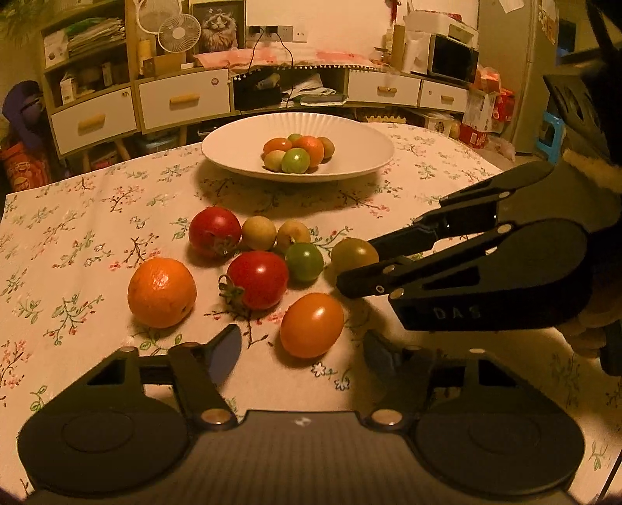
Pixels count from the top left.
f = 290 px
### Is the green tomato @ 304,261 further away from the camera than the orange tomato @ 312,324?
Yes

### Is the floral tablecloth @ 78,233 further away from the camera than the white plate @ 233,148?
No

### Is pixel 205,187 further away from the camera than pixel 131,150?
No

